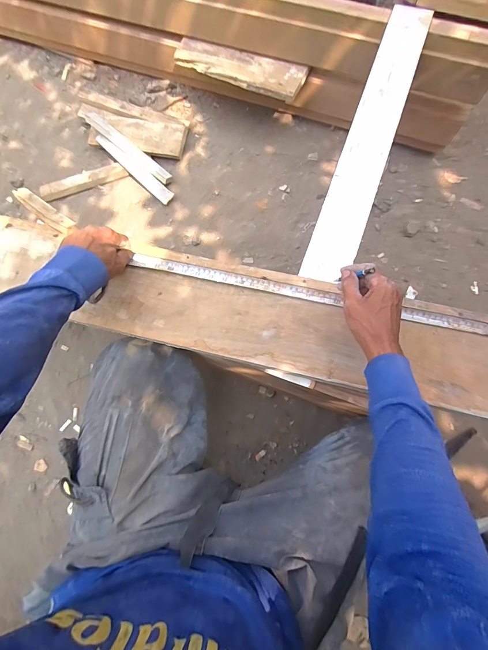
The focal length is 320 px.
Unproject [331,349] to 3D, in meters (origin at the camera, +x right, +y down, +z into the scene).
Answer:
(0.149, 0.042, 0.546)

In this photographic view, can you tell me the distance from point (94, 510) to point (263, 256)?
70.0cm

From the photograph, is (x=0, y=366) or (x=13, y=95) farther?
(x=13, y=95)

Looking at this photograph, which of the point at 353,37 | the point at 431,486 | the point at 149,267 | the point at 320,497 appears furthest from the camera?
the point at 353,37

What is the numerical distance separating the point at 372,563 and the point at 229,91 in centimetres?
119.8

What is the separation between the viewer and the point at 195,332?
1.832 feet

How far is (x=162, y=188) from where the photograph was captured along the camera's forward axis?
0.940 metres

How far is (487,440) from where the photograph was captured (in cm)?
77.2

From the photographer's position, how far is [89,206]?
941 mm

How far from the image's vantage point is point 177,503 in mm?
515

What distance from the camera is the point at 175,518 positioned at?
492 mm

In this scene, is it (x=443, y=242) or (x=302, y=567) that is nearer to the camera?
(x=302, y=567)

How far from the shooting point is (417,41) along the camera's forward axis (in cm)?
67.2

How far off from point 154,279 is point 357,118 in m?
0.522

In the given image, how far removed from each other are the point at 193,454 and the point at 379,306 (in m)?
0.393

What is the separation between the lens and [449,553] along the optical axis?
0.944ft

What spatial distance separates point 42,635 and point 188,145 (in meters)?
1.087

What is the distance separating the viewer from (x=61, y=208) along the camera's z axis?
37.26 inches

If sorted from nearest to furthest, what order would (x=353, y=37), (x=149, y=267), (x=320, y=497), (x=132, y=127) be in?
(x=320, y=497)
(x=149, y=267)
(x=353, y=37)
(x=132, y=127)

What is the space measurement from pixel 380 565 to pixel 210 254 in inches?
30.58

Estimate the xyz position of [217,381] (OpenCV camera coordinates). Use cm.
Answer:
(-6.8, 14.6, 83.0)

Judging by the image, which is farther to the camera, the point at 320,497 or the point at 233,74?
the point at 233,74

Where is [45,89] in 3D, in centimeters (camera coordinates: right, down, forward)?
(-63.5, -75.3, 103.0)
